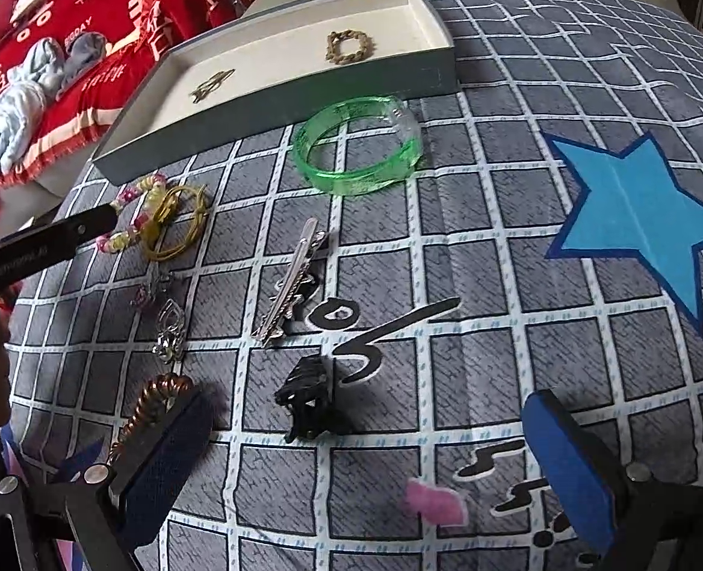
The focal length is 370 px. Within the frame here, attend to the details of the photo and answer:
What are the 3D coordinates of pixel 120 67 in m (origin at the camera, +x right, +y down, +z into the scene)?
(-0.710, -0.664, 0.819)

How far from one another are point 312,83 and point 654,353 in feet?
0.781

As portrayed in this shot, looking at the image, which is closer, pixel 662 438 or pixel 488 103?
pixel 662 438

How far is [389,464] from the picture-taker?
0.412 ft

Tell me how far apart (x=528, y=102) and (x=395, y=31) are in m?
0.162

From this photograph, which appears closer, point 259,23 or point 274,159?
point 274,159

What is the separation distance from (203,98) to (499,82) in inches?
10.11

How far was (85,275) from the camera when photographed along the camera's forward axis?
22.8cm

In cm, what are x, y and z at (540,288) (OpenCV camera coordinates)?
(8.0, 0.1, 14.3)

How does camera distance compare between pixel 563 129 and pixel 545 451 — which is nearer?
pixel 545 451

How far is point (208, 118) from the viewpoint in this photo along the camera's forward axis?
8.92 inches

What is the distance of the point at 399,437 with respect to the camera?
0.424ft

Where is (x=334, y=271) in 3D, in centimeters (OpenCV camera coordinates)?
(-0.8, -0.6, 17.1)

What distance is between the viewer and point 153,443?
76mm

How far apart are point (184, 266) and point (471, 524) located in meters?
0.192

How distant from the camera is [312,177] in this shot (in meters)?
0.191

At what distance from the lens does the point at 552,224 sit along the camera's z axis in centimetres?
15.6

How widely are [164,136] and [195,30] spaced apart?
0.752 meters

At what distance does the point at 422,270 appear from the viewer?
16.0 centimetres

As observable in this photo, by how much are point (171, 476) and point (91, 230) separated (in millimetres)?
163

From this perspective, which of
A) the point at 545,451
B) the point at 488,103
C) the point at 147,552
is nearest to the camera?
the point at 545,451

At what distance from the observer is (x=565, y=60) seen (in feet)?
0.720

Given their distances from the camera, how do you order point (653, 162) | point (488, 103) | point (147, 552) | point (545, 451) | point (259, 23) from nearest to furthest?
point (545, 451), point (147, 552), point (653, 162), point (488, 103), point (259, 23)
